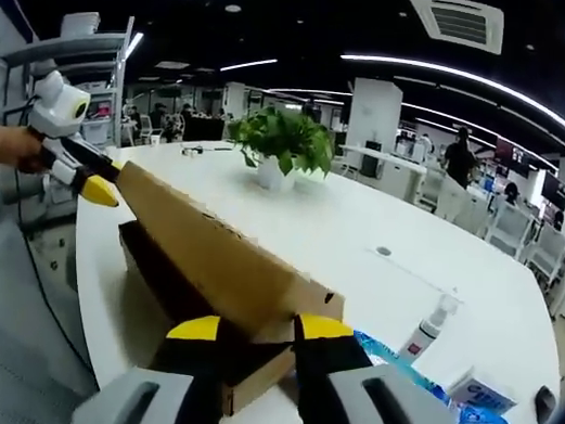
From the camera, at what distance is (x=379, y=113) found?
16.599 feet

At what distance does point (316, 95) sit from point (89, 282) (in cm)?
636.8

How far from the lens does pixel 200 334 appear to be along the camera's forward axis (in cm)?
8.3

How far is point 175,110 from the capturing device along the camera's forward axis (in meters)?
5.52

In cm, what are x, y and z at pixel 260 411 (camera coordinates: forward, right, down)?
(16.7, -1.6, 20.5)

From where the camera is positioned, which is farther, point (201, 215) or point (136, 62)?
point (136, 62)

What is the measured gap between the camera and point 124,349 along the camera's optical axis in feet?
0.62

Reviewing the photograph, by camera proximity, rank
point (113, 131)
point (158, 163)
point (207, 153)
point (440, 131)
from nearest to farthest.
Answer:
point (158, 163) → point (207, 153) → point (113, 131) → point (440, 131)

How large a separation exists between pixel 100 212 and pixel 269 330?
0.60 meters

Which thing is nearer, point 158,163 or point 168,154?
point 158,163

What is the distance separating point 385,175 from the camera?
3004 millimetres

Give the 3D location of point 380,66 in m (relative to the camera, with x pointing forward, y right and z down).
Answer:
(4.041, 2.274, -3.232)

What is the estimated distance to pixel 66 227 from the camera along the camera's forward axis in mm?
1427

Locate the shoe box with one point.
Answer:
(182,307)

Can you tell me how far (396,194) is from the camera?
2935 mm

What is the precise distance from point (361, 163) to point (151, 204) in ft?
16.64

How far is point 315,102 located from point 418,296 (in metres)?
6.18

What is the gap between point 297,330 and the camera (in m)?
0.09
